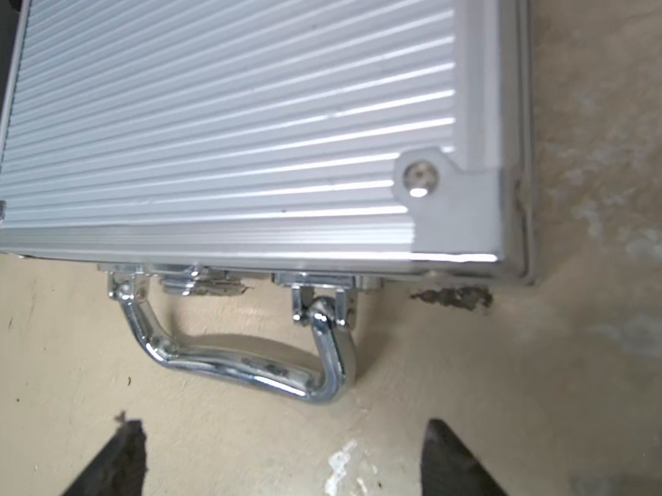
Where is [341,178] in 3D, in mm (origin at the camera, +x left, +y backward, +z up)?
(-2, -95, 15)

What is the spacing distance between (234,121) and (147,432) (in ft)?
0.497

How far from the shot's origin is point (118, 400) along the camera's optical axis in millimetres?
208

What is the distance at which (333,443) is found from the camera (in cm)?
15.3

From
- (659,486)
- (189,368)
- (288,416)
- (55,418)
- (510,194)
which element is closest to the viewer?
(510,194)

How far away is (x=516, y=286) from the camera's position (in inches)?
5.15

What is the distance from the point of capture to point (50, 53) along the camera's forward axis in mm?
168

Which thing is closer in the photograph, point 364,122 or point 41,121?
point 364,122

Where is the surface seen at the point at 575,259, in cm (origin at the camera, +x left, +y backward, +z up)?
(-6.6, -12.5, -0.2)

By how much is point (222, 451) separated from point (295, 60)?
0.144 metres

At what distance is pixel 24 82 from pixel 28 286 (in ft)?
0.474

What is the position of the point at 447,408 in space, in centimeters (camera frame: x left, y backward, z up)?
(-3.4, -13.7, -4.4)

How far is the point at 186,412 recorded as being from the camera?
7.34 inches

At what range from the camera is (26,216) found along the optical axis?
15.7 cm

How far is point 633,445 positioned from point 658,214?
54 millimetres

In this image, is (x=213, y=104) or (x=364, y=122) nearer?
(x=364, y=122)

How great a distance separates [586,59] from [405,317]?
0.089m

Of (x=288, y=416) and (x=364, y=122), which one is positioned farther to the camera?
(x=288, y=416)

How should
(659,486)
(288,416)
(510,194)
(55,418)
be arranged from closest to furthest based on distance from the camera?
(510,194), (659,486), (288,416), (55,418)

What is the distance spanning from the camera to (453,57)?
0.280 ft

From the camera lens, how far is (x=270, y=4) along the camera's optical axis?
0.112 metres

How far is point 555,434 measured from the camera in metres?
0.124

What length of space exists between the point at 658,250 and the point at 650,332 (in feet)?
0.063
